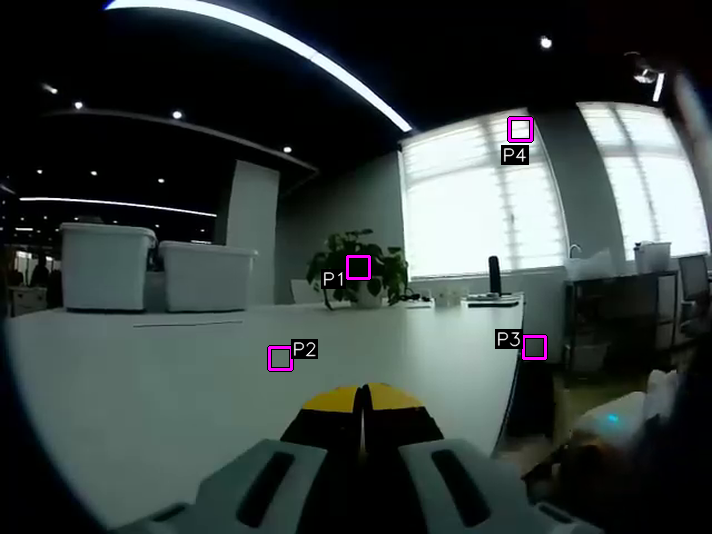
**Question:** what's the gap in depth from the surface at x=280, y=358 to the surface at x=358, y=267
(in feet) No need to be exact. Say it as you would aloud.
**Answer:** two feet

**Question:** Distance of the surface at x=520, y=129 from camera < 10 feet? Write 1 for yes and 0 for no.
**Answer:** 1

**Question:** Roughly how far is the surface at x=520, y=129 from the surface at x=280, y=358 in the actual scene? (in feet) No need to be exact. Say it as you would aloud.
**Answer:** nine feet

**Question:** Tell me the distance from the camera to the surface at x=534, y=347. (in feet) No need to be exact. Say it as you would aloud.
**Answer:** five feet

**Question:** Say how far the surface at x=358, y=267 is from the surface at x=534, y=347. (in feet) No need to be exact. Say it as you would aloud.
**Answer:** six feet

